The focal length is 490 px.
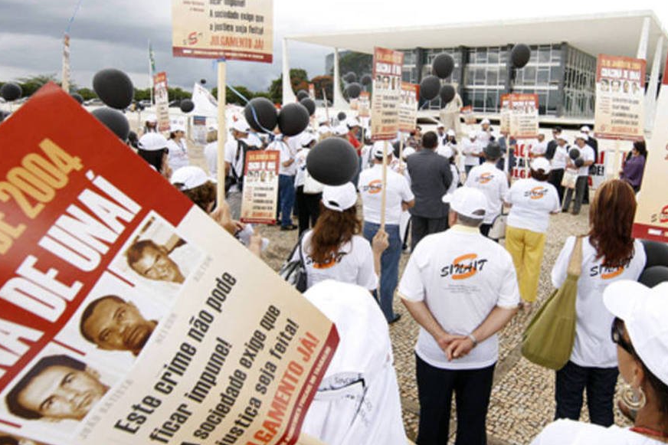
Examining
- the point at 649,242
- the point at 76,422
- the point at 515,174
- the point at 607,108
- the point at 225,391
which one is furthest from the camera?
the point at 515,174

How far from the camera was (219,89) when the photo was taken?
87.3 inches

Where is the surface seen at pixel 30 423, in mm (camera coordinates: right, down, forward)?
(-452, 300, 718)

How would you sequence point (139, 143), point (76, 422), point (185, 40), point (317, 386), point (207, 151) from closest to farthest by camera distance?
point (76, 422) → point (317, 386) → point (185, 40) → point (139, 143) → point (207, 151)

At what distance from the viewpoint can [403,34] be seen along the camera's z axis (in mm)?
35359

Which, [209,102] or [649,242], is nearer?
[649,242]

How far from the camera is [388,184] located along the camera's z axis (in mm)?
5879

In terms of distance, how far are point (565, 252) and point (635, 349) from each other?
208 centimetres

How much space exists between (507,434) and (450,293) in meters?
1.54

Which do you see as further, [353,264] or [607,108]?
[607,108]

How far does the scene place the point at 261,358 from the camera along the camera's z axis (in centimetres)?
102

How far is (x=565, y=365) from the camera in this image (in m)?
3.14

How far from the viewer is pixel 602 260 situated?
9.97 feet

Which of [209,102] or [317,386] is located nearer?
[317,386]

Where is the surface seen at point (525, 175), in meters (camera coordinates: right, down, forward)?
(4.37, -1.07, 11.35)

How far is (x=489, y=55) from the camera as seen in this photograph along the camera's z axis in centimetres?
3622

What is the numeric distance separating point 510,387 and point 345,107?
41.6 meters

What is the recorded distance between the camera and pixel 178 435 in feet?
3.00

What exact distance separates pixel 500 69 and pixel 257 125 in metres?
33.0

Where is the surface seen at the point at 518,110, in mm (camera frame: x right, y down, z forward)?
(3655, -2220, 9844)

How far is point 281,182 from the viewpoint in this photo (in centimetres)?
948

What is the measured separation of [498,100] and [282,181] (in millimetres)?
29137

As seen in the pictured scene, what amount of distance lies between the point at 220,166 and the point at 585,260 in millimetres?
2290
